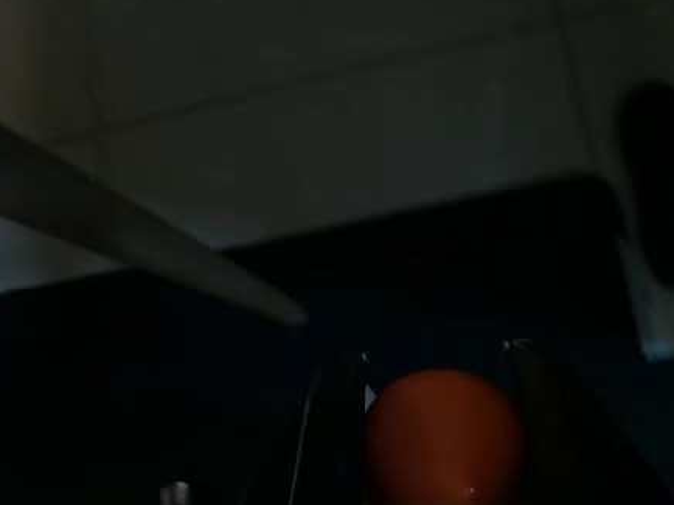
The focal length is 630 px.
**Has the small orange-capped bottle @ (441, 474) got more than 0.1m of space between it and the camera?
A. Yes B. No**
B.

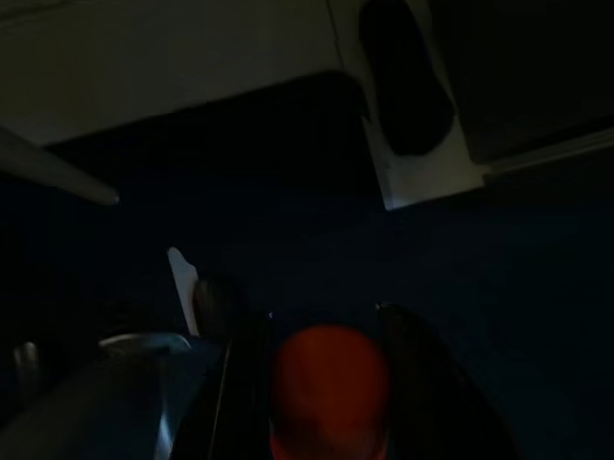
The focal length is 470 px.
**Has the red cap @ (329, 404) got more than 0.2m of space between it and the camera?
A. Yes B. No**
B.

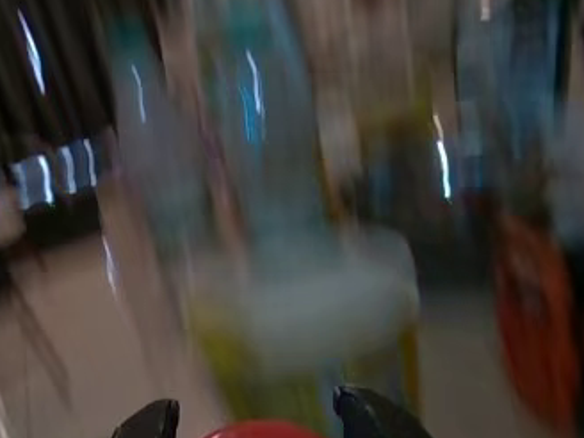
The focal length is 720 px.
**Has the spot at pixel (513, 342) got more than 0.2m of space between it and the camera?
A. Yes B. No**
A.

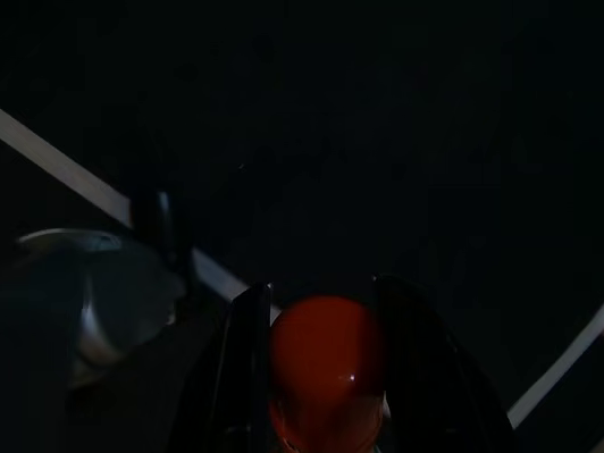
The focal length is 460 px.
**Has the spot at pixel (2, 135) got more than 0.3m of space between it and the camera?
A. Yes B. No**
A.

